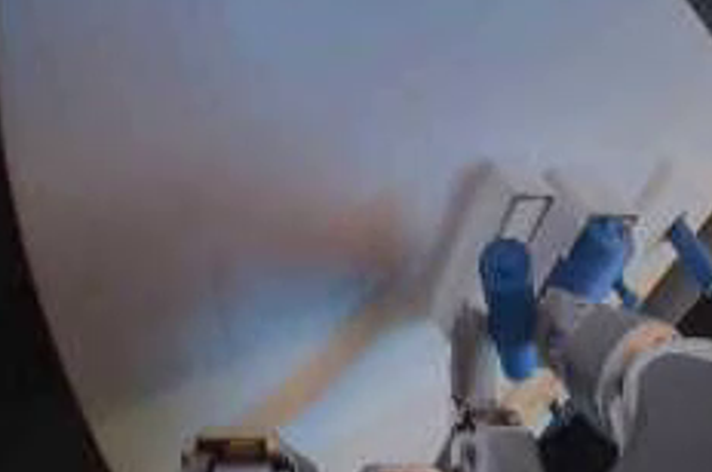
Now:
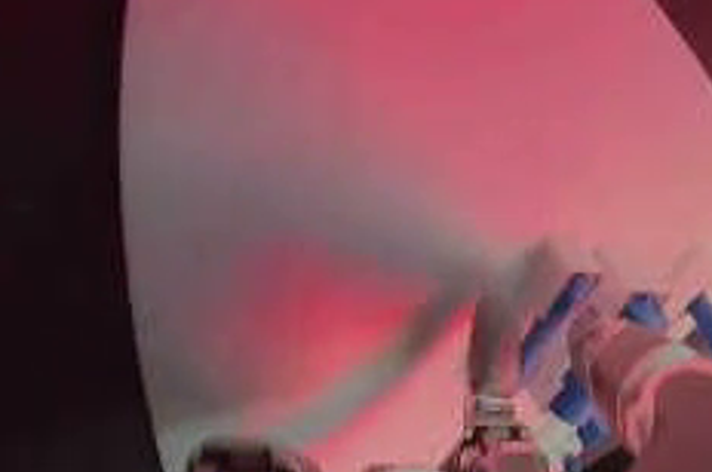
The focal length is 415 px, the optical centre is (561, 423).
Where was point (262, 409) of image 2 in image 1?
[204, 384]
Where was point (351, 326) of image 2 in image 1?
[292, 286]
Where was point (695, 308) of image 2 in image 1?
[673, 234]
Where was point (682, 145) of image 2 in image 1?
[646, 56]
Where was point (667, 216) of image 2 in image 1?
[637, 136]
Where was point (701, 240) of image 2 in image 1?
[678, 162]
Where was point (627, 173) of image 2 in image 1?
[585, 89]
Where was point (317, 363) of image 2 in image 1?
[262, 330]
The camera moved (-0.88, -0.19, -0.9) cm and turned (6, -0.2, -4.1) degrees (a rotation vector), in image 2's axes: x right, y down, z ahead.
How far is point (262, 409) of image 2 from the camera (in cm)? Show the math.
Match in image 1: (204, 384)
Lens distortion: too large to triangulate
Depth ≈ 9.3 cm
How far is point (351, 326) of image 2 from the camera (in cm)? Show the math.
Match in image 1: (292, 286)
Lens distortion: too large to triangulate
Depth ≈ 9.7 cm
